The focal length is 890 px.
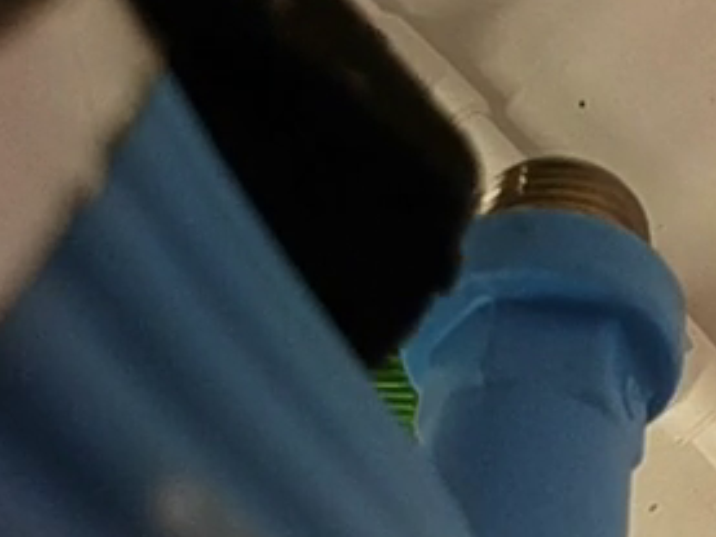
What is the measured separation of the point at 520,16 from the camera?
0.376m

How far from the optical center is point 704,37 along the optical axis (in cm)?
34.5

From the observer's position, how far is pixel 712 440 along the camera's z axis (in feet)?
0.961

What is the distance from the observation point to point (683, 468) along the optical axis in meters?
0.318

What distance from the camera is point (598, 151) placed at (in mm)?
352

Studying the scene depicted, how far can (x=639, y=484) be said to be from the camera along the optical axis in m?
0.323

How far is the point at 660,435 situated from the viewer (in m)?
0.324
